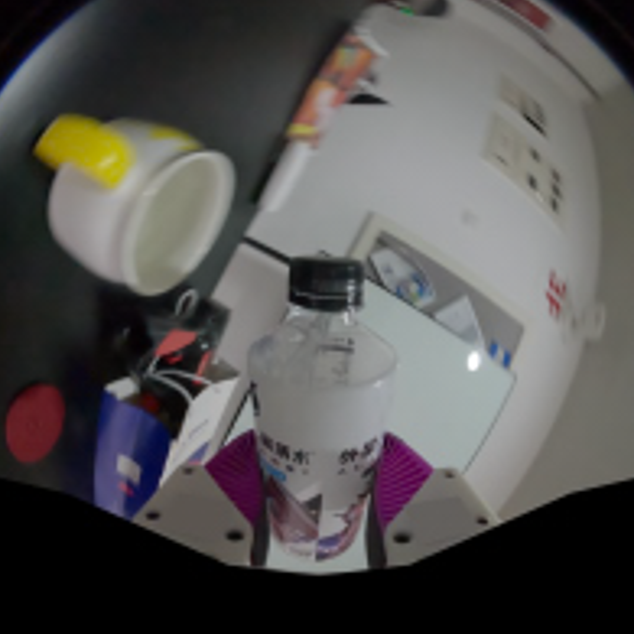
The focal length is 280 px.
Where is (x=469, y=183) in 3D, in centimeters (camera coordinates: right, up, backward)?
(80.9, 70.9, -122.8)

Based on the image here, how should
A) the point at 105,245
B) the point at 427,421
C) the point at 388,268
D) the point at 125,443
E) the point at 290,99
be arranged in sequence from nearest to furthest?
the point at 105,245 → the point at 125,443 → the point at 290,99 → the point at 427,421 → the point at 388,268

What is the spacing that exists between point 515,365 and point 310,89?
1560mm

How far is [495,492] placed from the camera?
1.278 meters

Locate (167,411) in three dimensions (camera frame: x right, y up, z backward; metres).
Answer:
(-0.212, -0.133, -0.348)

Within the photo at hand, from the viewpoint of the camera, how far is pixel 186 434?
0.388m

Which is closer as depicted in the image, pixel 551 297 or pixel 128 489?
pixel 128 489

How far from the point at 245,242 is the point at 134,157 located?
2.795 ft

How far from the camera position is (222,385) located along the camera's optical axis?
461 mm

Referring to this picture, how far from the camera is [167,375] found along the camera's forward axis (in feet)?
1.159

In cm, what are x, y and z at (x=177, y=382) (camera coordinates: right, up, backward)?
(-20.1, -9.3, -36.7)

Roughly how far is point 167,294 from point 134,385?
0.132 meters

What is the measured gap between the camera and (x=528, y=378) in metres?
1.266

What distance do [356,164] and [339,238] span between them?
1.300 feet

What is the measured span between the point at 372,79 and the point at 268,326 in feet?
3.287

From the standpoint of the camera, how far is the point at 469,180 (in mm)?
1227

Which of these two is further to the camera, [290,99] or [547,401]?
[547,401]

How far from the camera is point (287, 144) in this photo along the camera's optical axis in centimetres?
39.5

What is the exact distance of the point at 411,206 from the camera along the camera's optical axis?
122.7 centimetres

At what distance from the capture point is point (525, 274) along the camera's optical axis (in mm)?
1250

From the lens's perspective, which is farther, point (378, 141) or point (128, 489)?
point (378, 141)

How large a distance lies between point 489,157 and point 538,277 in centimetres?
75.3

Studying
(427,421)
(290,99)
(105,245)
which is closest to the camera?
(105,245)
